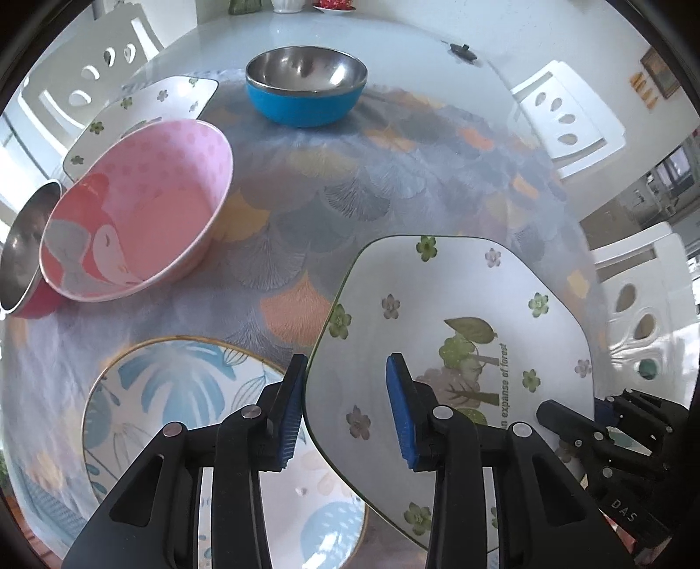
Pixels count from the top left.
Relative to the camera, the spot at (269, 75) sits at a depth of 200 millimetres.
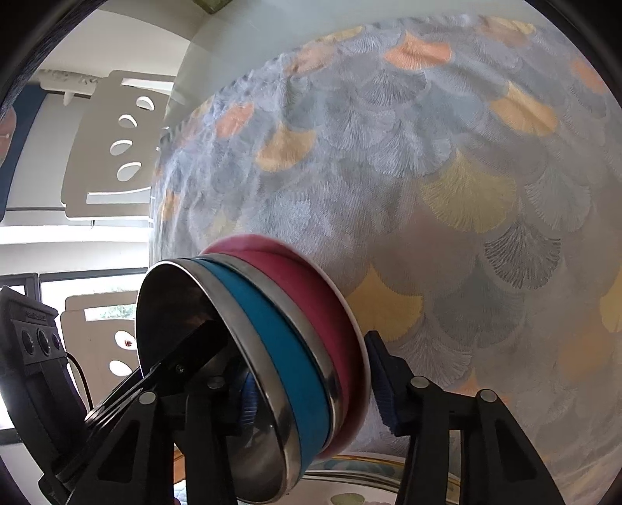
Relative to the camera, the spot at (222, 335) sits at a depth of 122 millimetres.
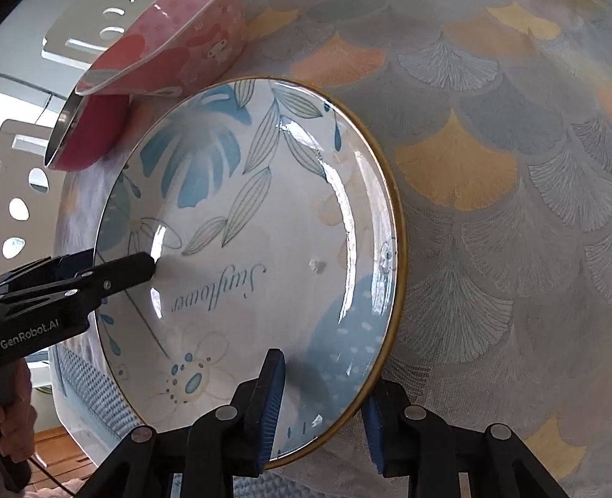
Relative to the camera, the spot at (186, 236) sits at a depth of 180 millimetres.
